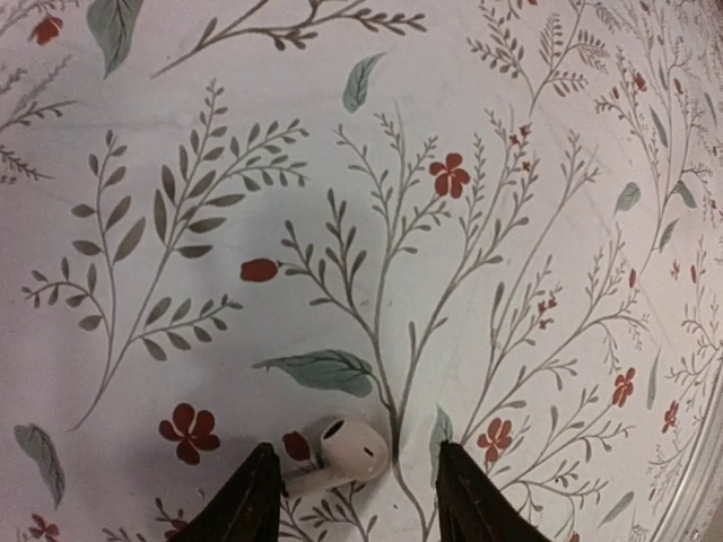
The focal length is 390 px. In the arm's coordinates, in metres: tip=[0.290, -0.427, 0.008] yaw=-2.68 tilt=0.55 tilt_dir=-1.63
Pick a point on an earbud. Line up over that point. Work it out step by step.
Earbud: pixel (355, 452)
Spot straight below the gripper: (359, 460)
Offset right in the image ≈ -0.002 m
Offset up in the image ≈ 0.004 m
Image right, in the arm's axes = (cos(yaw), sin(yaw)) = (cos(-2.68), sin(-2.68)) = (-0.895, -0.445)
Image up, in the arm's axes = (-sin(yaw), cos(yaw)) = (0.445, -0.895)
Move = offset right · image right + offset up · image up = -0.002 · (-0.895, -0.445) + 0.004 · (0.445, -0.895) = (0.004, -0.003) m
Target = tip + move = (0.290, -0.427) + (0.004, -0.003) = (0.294, -0.430) m
Distance to move = √(0.004² + (-0.003)²) = 0.005 m
Lined up before moving (within 0.02 m)? 0.005 < 0.02, so yes
